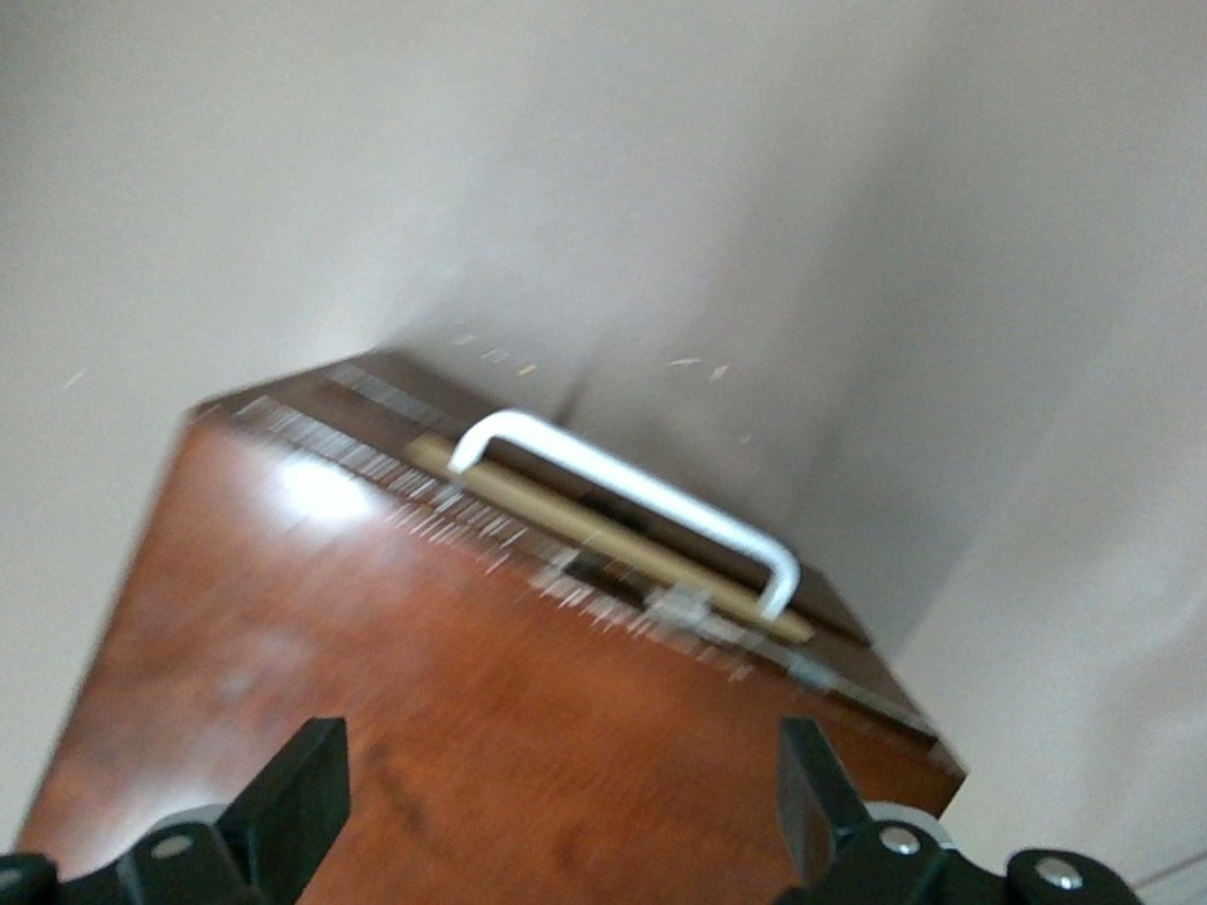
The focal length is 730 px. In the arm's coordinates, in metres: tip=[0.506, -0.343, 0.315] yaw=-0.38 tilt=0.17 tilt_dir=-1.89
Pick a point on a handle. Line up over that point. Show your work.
Handle: at (513, 425)
Where the gripper would land: (587, 430)
Gap right in the image: about -0.028 m
Gap up in the image: about 0.037 m
Image right, in the arm's axes = (cos(yaw), sin(yaw)) = (cos(-0.38), sin(-0.38)) = (0.929, -0.371)
Image up, in the arm's axes = (-sin(yaw), cos(yaw)) = (0.371, 0.929)
Move = gap right * image right + gap up * image up = -0.028 * (0.929, -0.371) + 0.037 * (0.371, 0.929) = (-0.012, 0.045) m
Target = tip + move = (0.506, -0.343) + (-0.012, 0.045) = (0.494, -0.298) m
Length of the move = sqrt((-0.012)^2 + 0.045^2) = 0.047 m
Lined up before moving (within 0.02 m)? 0.047 >= 0.02, so no
